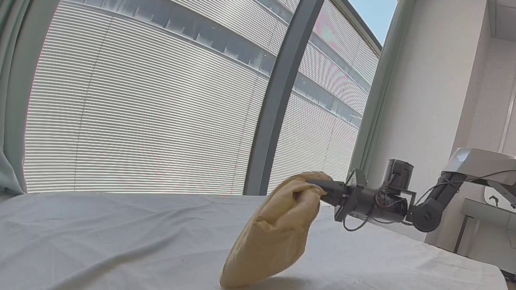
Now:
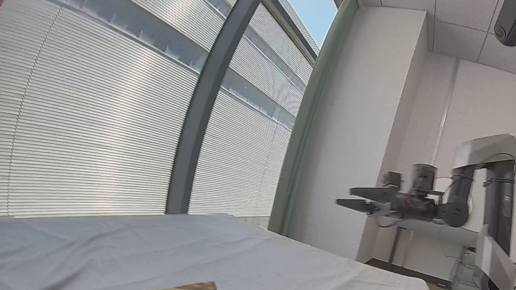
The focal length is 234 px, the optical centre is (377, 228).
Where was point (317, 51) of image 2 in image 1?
[382, 42]
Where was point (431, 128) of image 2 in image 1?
[498, 116]
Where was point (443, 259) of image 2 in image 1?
[509, 252]
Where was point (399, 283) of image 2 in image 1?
[476, 267]
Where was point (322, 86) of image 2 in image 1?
[389, 77]
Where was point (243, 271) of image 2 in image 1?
[332, 246]
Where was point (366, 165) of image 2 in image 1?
[436, 153]
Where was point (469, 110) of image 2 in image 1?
out of view
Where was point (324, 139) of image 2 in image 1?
[393, 127]
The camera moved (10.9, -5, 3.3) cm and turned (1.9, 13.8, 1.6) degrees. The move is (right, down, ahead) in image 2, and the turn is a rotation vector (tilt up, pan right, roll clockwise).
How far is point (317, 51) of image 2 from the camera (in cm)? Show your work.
Same point in image 1: (382, 42)
Lens distortion: too large to triangulate
Depth by eye ~ 203.9 cm
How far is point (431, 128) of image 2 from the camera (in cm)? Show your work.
Same point in image 1: (498, 116)
Lens distortion: too large to triangulate
Depth by eye ~ 269.1 cm
